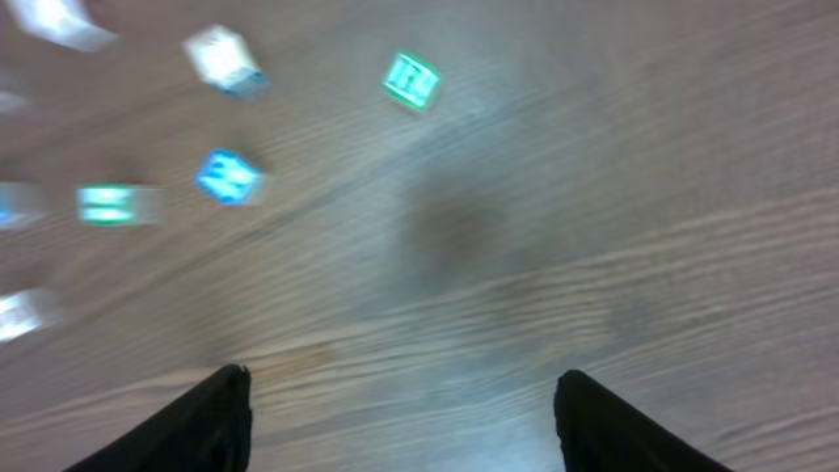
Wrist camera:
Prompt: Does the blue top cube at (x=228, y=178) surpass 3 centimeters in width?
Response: yes

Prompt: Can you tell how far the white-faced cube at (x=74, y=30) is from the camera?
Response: roughly 29.5 centimeters

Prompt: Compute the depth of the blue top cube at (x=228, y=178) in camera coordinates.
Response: roughly 30.0 centimeters

